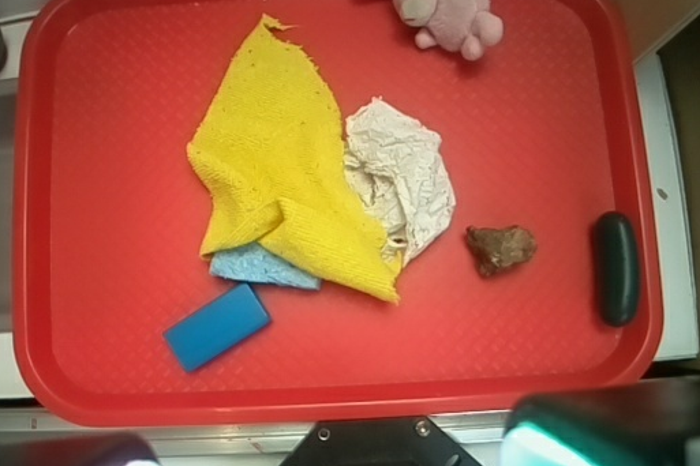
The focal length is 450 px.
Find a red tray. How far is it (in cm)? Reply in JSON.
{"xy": [128, 51], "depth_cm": 29.7}
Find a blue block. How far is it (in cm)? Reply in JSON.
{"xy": [235, 315], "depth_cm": 27.6}
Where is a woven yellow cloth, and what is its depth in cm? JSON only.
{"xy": [265, 149], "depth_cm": 28.9}
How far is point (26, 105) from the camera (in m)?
0.28
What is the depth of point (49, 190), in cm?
29.0
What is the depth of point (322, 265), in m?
0.26
